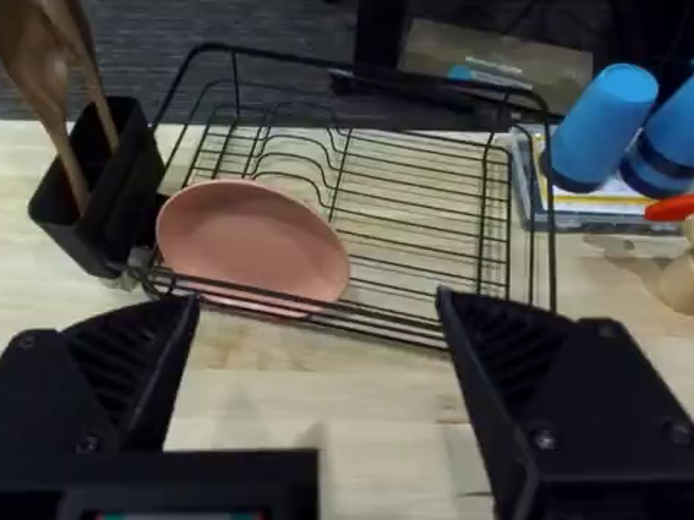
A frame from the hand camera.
* **distance camera to the surface at (188, 133):** 0.647 m
* **the surface at (531, 54) depth beyond the surface at (253, 299):** 1.417 m
* **Distance (the surface at (531, 54), the surface at (253, 299)):** 1.775 m
* **distance between the surface at (678, 273) and the surface at (188, 133):** 0.560 m
